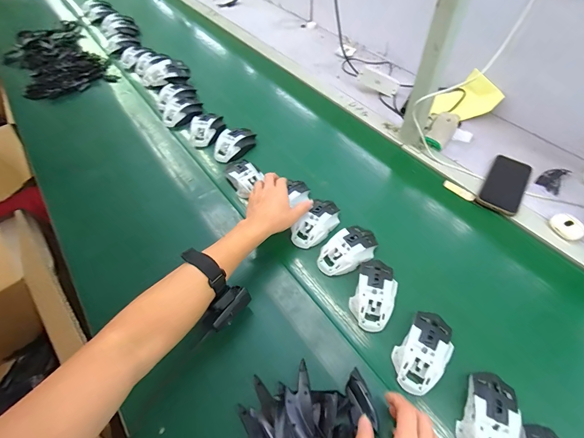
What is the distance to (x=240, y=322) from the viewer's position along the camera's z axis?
49.1cm

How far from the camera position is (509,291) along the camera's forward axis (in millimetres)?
891

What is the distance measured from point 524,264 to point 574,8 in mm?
630

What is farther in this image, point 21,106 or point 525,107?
point 21,106

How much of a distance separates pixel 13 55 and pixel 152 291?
107.9 cm

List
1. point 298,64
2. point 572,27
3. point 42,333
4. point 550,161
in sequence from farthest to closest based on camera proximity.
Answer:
point 298,64, point 42,333, point 550,161, point 572,27

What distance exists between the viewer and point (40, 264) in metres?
0.748

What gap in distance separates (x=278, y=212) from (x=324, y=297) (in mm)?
158

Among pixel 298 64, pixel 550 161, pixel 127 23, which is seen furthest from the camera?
pixel 127 23

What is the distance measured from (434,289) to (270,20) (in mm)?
1135

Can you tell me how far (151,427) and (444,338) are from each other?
1.330 ft

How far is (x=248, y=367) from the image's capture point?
18.31 inches

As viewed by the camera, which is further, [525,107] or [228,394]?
[525,107]

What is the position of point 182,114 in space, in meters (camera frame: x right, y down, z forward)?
(-0.272, -0.265, 0.794)

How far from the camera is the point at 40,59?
97.6 centimetres

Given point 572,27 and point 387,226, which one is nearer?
point 572,27

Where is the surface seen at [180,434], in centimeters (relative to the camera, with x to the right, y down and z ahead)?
(-14.4, 28.0, 41.7)

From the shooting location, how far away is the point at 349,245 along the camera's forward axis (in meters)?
0.527

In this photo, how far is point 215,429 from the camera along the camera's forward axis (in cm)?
42.6

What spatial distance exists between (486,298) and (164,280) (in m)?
0.935

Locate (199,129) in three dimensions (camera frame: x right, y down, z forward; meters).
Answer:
(-0.217, -0.213, 0.743)

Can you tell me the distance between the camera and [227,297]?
1.442 feet

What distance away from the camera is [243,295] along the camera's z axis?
0.460 m
